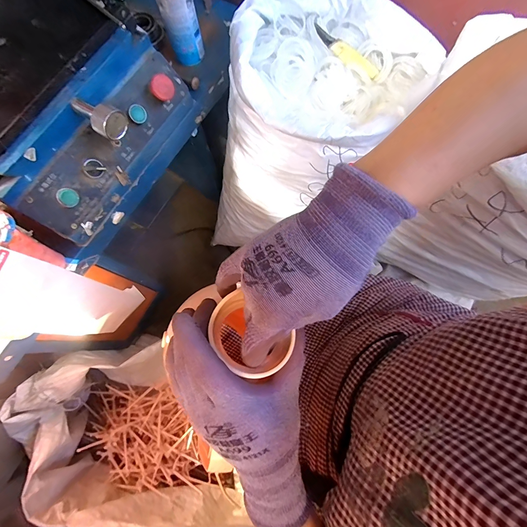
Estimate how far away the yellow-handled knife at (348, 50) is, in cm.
53.6
